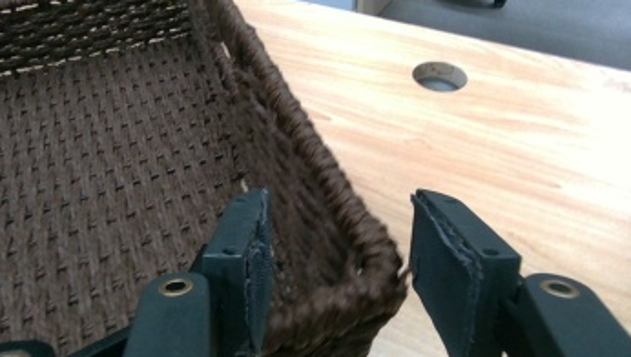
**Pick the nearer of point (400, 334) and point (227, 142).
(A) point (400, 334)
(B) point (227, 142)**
A

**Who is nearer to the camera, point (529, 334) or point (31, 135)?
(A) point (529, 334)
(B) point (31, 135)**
A

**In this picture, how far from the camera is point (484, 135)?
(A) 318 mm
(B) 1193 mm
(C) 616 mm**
A

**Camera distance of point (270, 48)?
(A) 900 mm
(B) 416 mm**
B

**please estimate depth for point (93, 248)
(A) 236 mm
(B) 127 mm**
A

